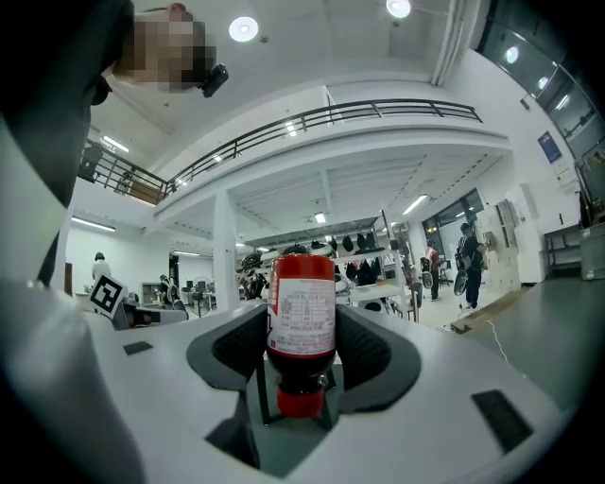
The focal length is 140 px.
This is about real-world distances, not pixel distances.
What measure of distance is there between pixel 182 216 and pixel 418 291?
4.598m

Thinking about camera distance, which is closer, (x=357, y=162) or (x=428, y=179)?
(x=357, y=162)

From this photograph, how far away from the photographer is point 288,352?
7.1 cm

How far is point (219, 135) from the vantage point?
317.6 cm

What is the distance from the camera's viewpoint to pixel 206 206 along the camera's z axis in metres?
2.305

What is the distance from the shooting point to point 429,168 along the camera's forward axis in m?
2.084

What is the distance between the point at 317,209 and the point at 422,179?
2563 millimetres

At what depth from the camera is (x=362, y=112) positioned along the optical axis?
182.0cm

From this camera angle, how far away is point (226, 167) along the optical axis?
6.163ft

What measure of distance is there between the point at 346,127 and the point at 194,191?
266.4 cm

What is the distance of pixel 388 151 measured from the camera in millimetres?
1517

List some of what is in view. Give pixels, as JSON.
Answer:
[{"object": "small bottle", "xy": [301, 326]}]

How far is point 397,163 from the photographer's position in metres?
2.031

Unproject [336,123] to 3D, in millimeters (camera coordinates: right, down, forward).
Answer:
(522, -1927, 1994)

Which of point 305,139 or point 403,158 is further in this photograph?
point 403,158

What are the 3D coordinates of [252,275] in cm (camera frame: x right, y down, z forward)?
(-63.4, 45.3, 166.3)

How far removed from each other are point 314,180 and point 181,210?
2.561m
